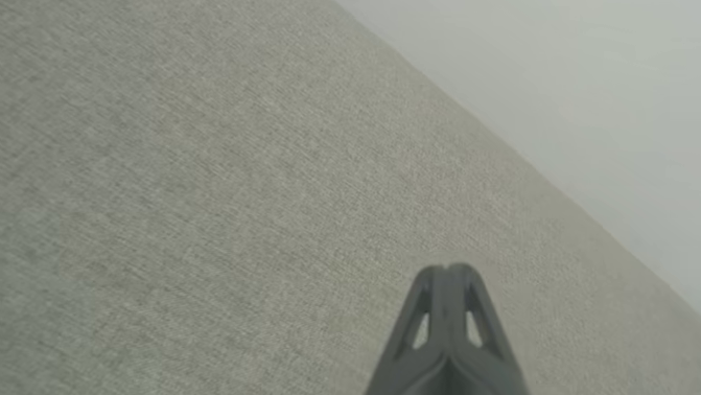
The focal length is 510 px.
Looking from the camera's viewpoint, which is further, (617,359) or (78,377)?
(617,359)

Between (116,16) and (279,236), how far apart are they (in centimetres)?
12.8

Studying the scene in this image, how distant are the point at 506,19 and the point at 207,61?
0.41 meters

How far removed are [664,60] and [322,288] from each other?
0.53 metres

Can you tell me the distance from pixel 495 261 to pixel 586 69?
0.39 m

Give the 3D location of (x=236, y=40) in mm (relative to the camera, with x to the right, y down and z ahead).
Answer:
(-59, -85, 304)

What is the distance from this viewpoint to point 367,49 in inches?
15.68

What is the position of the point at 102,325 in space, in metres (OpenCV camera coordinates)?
(-0.075, 0.040, 0.174)

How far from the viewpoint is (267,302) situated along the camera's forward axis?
20.7 centimetres

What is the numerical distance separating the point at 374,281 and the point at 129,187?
105 millimetres

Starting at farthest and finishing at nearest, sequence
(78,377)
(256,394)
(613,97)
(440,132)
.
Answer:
(613,97) > (440,132) > (256,394) > (78,377)

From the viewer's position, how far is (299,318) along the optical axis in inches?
8.25

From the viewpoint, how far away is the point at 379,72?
384 millimetres

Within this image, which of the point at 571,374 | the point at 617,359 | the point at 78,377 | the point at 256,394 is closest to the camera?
the point at 78,377

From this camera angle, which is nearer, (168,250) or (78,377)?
(78,377)

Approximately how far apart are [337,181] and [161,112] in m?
0.08

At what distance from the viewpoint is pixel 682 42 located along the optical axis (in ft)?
1.73

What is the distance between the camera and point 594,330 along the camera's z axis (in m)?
0.32

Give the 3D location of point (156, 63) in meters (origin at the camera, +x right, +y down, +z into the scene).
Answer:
(-0.085, -0.060, 0.259)

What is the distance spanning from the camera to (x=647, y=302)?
39.4cm

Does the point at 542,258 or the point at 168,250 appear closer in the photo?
the point at 168,250

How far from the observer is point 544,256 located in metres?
0.34

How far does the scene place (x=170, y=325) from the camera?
18.4 cm
